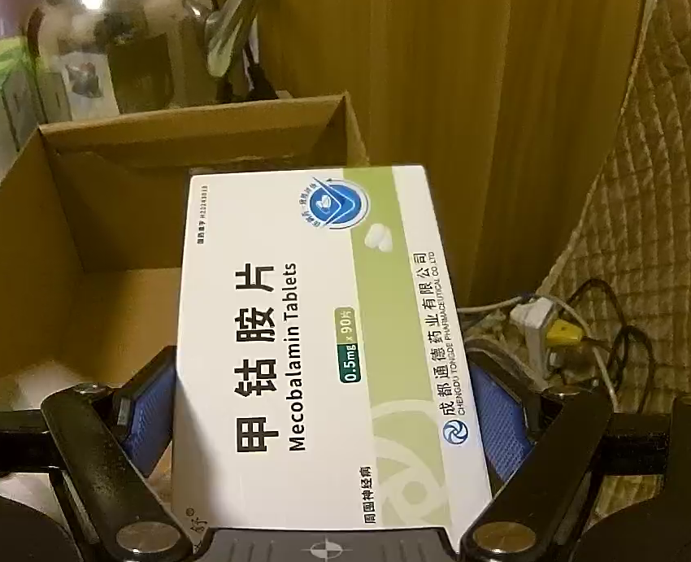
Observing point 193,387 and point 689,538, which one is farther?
point 193,387

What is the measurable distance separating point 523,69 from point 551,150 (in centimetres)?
14.0

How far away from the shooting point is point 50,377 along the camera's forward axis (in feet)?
1.146

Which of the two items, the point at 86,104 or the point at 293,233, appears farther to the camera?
the point at 86,104

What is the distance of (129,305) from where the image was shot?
0.412 m

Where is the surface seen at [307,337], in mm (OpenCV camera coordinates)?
(-8, 12, 133)

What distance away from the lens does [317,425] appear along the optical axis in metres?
0.122

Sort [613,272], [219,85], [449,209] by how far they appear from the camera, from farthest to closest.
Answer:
[449,209], [613,272], [219,85]

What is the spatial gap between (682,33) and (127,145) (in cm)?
55.2

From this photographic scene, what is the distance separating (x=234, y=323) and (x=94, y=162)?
28.9cm

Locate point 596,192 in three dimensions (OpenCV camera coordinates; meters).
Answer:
(0.323, -0.108, 0.731)

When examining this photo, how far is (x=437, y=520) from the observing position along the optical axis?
112 mm

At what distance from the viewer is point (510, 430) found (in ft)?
0.360

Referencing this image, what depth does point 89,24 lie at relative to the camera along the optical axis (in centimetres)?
46.5

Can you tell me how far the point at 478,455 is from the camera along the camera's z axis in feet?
0.389

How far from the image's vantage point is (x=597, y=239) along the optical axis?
741mm

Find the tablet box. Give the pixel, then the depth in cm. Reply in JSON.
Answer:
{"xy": [320, 344], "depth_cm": 13.2}

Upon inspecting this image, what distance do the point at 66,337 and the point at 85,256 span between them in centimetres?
7.0
